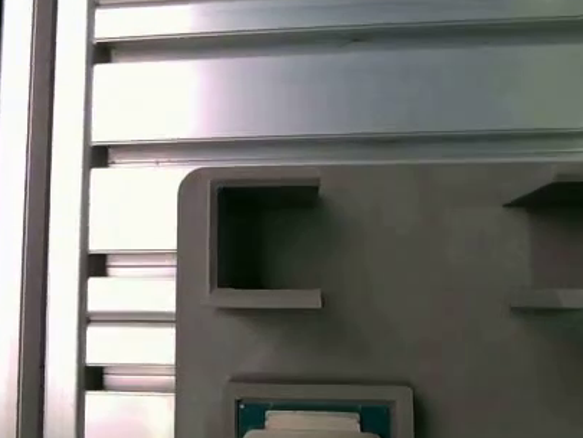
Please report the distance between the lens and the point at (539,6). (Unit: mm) Looks like 207 mm.
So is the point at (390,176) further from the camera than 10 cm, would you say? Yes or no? Yes.
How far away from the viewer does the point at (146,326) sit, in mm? Its depth is about 192 mm.
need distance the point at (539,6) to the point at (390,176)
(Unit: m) Roughly 0.081 m in a straight line.
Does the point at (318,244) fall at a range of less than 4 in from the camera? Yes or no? No.
